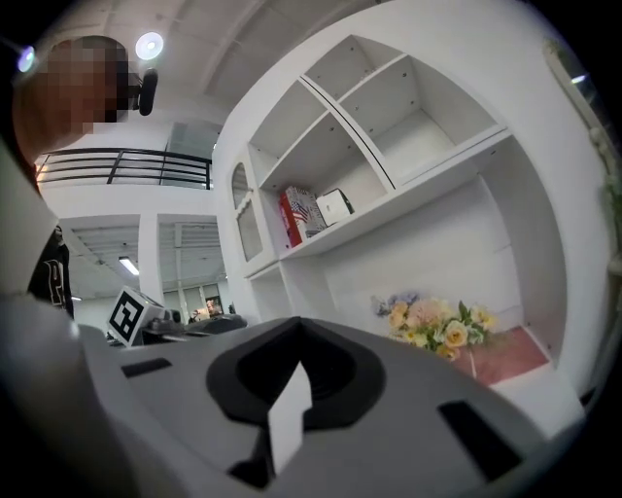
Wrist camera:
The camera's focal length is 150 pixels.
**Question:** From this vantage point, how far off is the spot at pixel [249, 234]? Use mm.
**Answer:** About 644 mm.

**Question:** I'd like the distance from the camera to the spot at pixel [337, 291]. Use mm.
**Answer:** Estimated at 648 mm.

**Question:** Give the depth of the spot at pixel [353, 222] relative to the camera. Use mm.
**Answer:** I'd estimate 337 mm.

